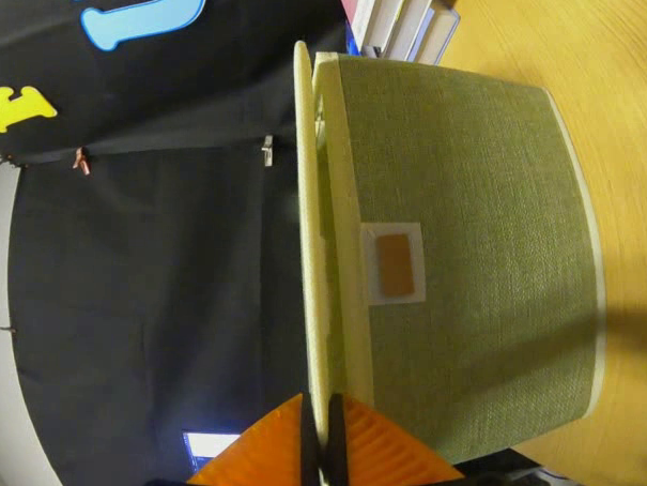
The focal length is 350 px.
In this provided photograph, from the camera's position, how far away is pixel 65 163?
3.549 feet

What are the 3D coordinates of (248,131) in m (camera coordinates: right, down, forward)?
(-0.246, -0.423, 1.087)

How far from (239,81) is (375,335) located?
998mm

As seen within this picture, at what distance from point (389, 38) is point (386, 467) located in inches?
16.19

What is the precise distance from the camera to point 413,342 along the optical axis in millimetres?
147

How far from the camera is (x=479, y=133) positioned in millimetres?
172

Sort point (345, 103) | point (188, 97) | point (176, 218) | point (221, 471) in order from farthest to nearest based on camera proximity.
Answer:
point (176, 218), point (188, 97), point (345, 103), point (221, 471)

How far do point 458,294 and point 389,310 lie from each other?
0.035 meters

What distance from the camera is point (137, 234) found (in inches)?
41.21

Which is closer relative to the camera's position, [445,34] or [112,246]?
[445,34]

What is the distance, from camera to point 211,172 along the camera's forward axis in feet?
3.587

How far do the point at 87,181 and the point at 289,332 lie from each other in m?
0.962

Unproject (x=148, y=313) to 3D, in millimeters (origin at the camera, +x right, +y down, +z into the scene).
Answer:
(-560, 252, 1003)

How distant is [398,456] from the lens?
86 millimetres

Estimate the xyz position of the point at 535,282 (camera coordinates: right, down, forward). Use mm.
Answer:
(113, 23, 162)

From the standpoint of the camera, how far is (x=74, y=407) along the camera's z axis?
35.55 inches

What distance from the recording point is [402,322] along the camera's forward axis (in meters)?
0.148

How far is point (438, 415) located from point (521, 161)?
6.42 inches

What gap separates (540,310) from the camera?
16.0cm

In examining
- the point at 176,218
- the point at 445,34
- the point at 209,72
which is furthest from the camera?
the point at 176,218

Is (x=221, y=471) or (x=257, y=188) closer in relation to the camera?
(x=221, y=471)

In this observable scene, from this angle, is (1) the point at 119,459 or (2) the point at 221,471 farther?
(1) the point at 119,459

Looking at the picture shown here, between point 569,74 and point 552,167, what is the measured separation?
85 mm
